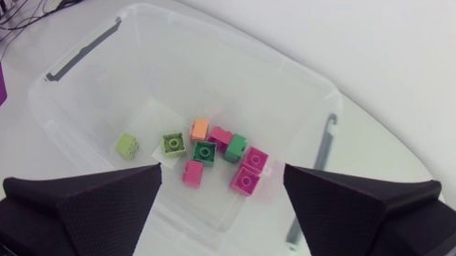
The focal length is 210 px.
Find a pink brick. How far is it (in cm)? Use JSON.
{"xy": [245, 181], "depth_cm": 29.0}
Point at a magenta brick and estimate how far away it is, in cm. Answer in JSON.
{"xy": [220, 135], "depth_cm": 30.7}
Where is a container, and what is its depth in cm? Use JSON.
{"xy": [162, 70], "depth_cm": 29.6}
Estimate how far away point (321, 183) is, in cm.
7.1
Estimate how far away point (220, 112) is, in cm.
29.9
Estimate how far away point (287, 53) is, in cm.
47.7
